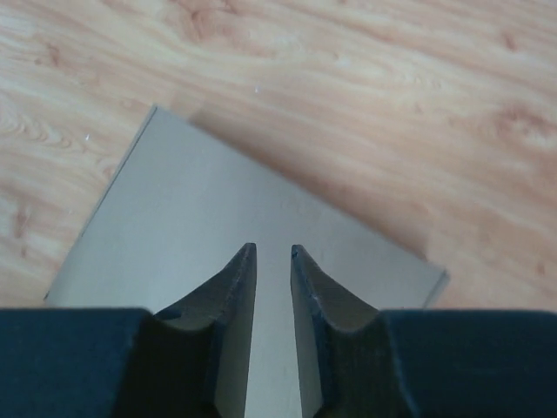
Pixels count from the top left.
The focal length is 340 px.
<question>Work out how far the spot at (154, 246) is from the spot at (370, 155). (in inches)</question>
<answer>about 7.9 inches</answer>
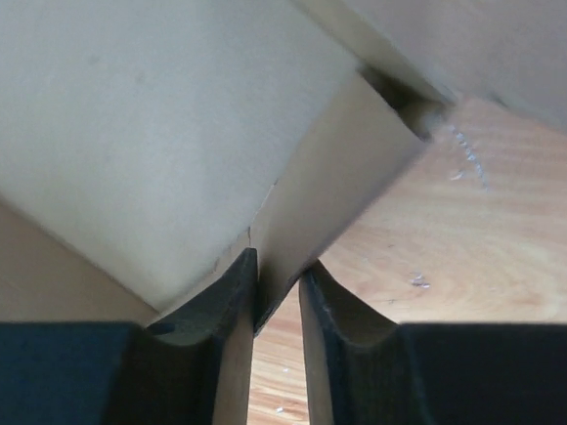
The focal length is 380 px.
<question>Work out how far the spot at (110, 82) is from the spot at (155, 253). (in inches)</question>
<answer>about 3.5 inches</answer>
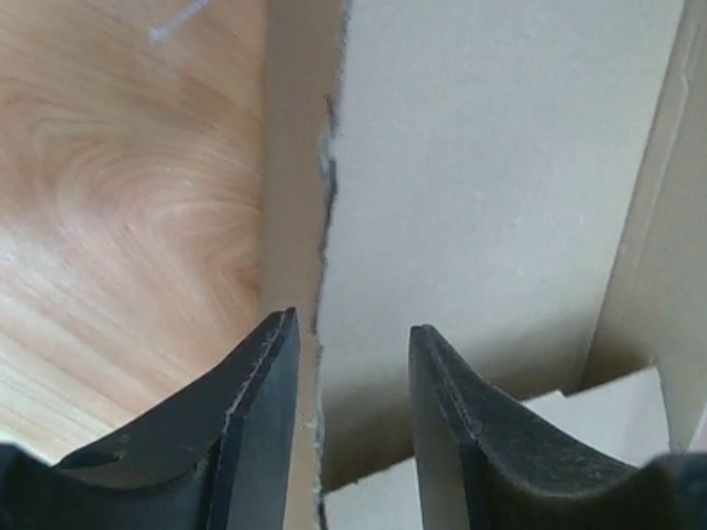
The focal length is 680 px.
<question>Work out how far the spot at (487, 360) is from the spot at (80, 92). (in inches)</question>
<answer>about 7.9 inches</answer>
